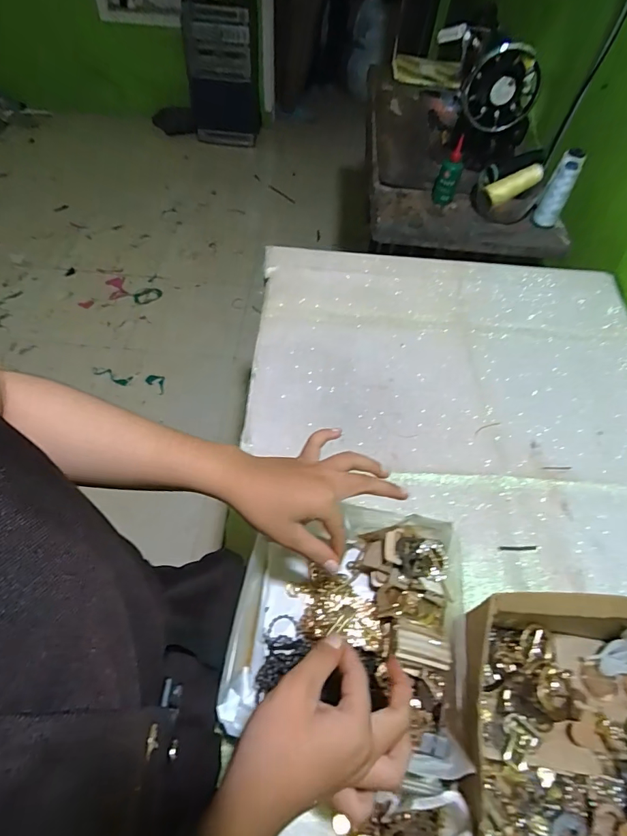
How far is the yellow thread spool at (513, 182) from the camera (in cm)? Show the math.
Opposite edges: (487, 197), (543, 171)
True span ≈ 11.7 cm
Span in pixels = √((543 − 487)² + (197 − 171)²) = 62 px
Focal length ≈ 440 px
Depth = focal length × true span ÷ span in pixels = 440 × 11.7 ÷ 62 = 83.0 cm
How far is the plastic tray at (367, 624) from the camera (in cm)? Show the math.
Opposite edges: (410, 515), (412, 776)
True span ≈ 23.8 cm
Span in pixels = √((412 − 410)² + (776 − 515)²) = 261 px
Depth = focal length × true span ÷ span in pixels = 440 × 23.8 ÷ 261 = 40.1 cm
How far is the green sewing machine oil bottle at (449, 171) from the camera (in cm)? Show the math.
Opposite edges: (463, 135), (438, 205)
True span ≈ 14.5 cm
Span in pixels = √((463 − 438)² + (205 − 135)²) = 74 px
Depth = focal length × true span ÷ span in pixels = 440 × 14.5 ÷ 74 = 86.2 cm
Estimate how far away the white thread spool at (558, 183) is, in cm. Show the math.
Opposite edges: (577, 148), (540, 228)
True span ≈ 16.5 cm
Span in pixels = √((577 − 540)² + (228 − 148)²) = 88 px
Depth = focal length × true span ÷ span in pixels = 440 × 16.5 ÷ 88 = 82.5 cm
